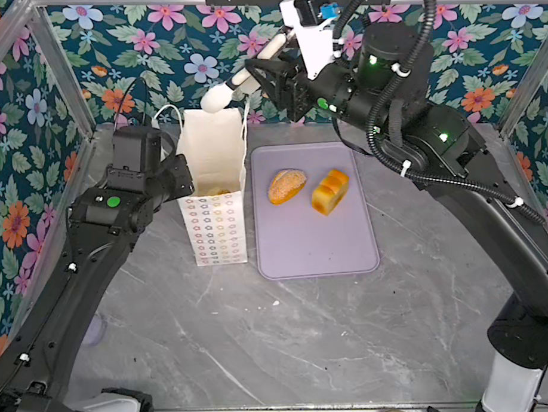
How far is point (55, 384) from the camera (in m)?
0.425
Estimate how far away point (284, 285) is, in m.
0.943
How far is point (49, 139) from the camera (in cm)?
109.6
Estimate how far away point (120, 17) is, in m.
1.007
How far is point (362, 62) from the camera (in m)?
0.447
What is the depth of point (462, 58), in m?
1.102
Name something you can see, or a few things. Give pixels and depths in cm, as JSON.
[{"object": "oval brown bread roll", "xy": [285, 185], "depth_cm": 103.8}, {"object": "yellow loaf bread", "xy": [328, 197], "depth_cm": 100.1}, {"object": "purple cutting mat", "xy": [292, 239], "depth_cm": 99.8}, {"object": "purple flat lid", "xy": [97, 330], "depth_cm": 85.7}]
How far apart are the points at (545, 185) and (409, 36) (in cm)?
89.4
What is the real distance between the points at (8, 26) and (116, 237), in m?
0.619
